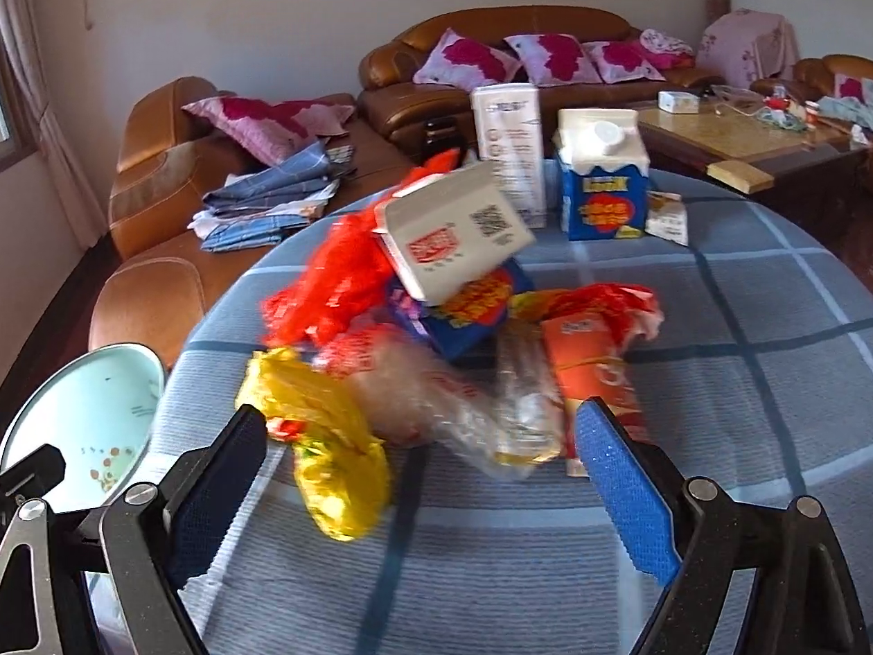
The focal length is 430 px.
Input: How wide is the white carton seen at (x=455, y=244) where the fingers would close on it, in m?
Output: ~0.073 m.
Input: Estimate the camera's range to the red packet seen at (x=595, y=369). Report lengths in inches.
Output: ~8.0 in.
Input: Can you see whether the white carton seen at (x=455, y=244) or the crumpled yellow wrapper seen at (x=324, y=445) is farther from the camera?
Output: The white carton.
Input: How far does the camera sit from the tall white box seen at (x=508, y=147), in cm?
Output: ~34.9 cm.
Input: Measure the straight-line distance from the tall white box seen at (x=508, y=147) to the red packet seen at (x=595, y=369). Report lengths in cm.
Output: ~21.9 cm.
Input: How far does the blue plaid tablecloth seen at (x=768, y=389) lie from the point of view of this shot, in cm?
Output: ~18.9 cm.
